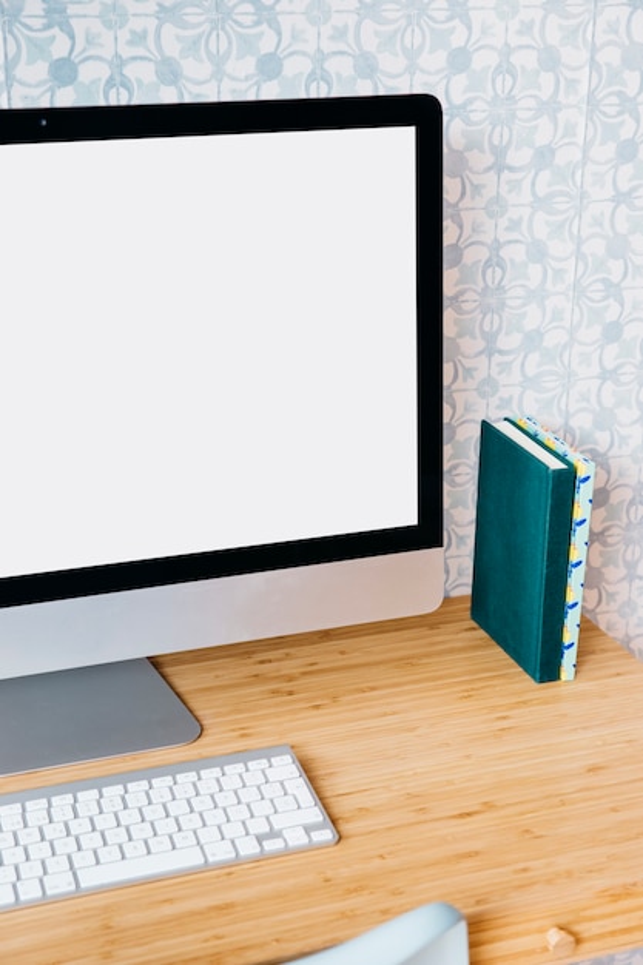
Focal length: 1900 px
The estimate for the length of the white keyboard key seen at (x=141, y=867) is 0.3 feet.
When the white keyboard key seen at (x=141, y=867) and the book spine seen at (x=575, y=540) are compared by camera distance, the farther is the book spine.
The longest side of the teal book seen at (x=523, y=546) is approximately 0.7 feet.
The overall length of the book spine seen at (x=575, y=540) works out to 0.6 feet.
